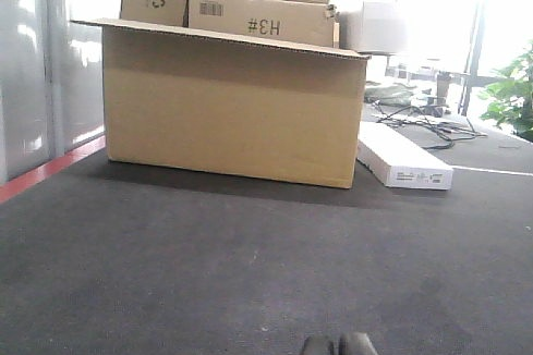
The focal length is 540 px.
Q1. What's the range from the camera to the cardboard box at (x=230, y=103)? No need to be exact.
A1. 94 centimeters

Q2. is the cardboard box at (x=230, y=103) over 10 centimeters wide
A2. yes

